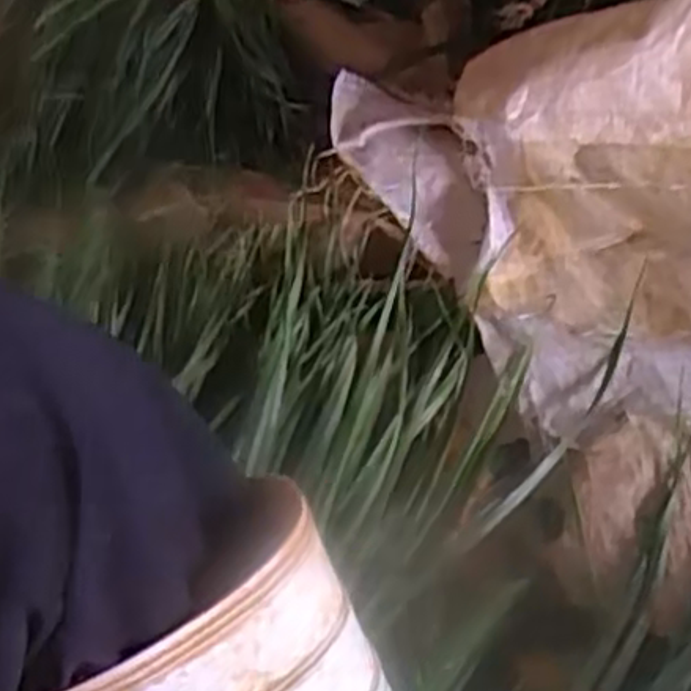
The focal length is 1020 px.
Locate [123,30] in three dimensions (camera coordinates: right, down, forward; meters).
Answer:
(-0.253, -0.362, 1.223)

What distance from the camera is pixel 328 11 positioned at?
129.5 centimetres

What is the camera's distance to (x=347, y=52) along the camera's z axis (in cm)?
123.4

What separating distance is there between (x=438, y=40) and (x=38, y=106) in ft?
1.486

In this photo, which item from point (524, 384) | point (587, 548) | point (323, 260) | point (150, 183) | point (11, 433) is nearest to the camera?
point (11, 433)

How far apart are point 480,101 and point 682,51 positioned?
0.191m

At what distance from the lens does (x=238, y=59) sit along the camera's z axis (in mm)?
1153

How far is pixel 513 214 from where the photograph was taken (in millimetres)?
969

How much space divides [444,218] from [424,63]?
259mm

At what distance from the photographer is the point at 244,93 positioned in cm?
111.8

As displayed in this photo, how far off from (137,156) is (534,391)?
55.4cm

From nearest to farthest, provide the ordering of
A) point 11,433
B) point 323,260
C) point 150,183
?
point 11,433 → point 323,260 → point 150,183

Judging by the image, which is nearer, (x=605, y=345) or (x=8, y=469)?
(x=8, y=469)

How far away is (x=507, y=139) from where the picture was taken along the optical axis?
0.969 m

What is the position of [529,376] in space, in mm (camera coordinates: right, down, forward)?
(151, 26, 828)

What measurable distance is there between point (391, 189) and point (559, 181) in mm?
159

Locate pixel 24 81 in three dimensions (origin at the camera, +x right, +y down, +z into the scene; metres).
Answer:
(-0.335, -0.277, 1.125)

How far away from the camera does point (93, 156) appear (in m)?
1.150

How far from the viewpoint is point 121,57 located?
1211 millimetres

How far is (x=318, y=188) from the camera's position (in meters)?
0.974

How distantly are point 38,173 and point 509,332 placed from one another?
23.16 inches

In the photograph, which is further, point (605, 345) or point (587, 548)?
point (605, 345)

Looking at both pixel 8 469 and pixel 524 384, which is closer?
pixel 8 469
